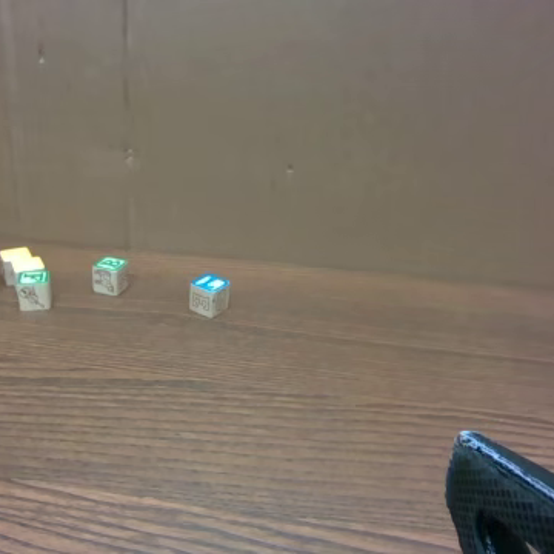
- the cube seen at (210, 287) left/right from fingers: 0.4 cm to the right
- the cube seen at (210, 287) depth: 49.2 cm
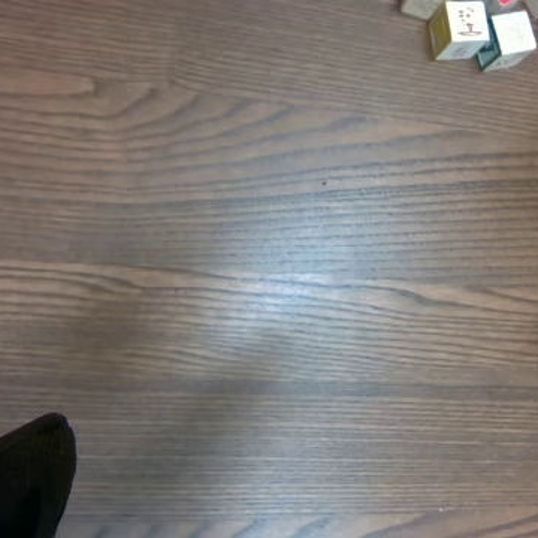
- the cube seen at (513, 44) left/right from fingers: 14.0 cm to the right
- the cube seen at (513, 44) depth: 35.1 cm
